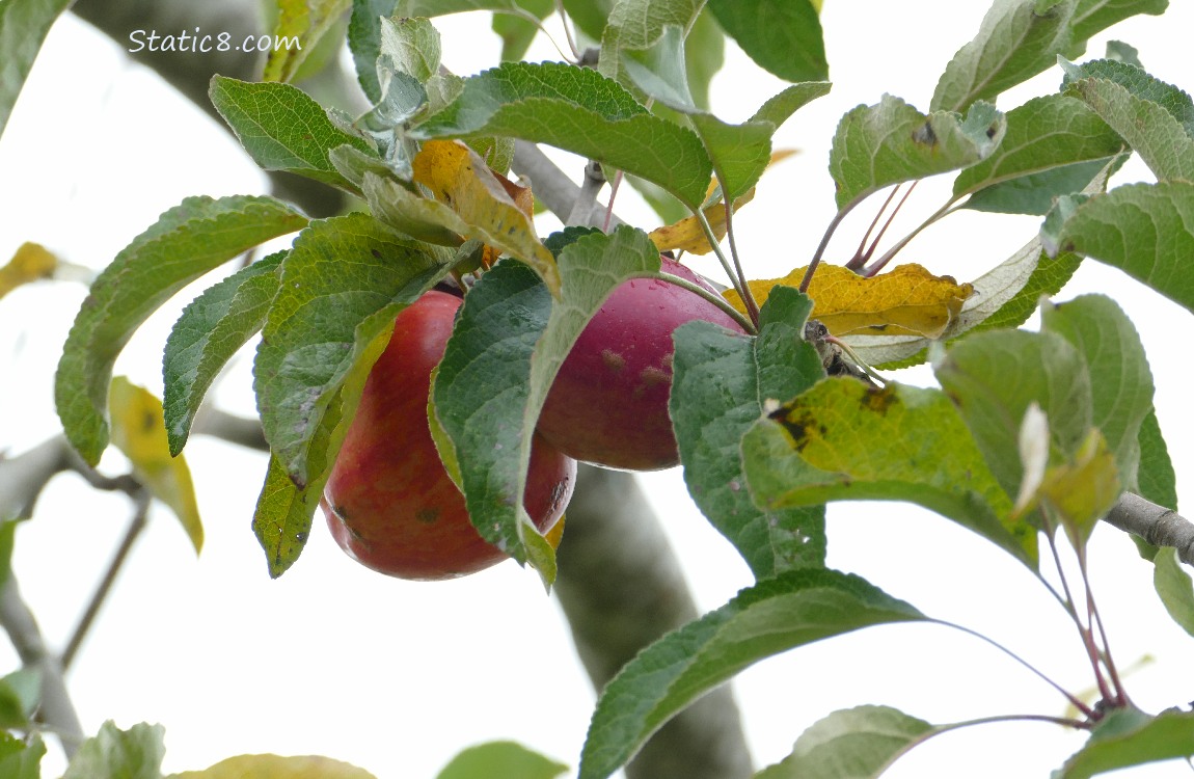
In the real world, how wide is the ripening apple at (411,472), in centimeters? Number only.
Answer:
7.2
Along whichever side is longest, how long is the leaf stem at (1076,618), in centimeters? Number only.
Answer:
4.1
